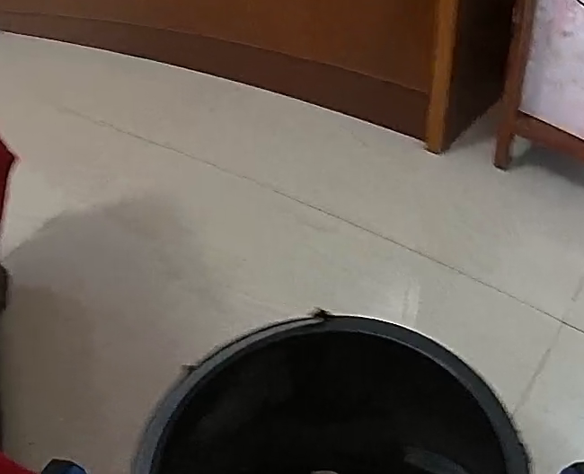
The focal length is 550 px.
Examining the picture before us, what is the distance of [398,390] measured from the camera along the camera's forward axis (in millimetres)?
395

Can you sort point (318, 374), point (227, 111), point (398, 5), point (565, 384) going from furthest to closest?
1. point (227, 111)
2. point (398, 5)
3. point (565, 384)
4. point (318, 374)

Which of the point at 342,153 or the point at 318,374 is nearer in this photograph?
the point at 318,374

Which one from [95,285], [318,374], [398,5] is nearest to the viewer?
[318,374]

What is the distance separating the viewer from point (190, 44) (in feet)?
4.112

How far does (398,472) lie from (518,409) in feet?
0.690

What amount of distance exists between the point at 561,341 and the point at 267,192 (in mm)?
514

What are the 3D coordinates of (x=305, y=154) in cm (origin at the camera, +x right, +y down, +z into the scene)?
(2.4, -14.9, 99.0)

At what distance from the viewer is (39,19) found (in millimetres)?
1637

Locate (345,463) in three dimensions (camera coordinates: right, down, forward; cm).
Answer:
(4.9, 21.1, 48.2)

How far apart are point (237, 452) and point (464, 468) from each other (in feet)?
0.581

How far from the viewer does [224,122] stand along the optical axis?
3.613 feet

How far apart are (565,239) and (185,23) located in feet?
3.102

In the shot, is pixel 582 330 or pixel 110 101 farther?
pixel 110 101

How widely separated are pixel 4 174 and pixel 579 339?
846mm

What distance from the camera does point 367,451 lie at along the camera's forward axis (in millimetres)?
459

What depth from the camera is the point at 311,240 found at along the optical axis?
2.675 ft

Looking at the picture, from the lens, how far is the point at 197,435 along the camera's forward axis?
14.18 inches

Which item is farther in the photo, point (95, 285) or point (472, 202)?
point (472, 202)

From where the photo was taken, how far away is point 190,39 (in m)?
1.241

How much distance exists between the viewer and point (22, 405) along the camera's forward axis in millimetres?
622

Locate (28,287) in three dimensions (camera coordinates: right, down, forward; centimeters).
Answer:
(-40.8, 6.8, 78.1)

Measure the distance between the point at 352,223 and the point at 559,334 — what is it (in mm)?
347
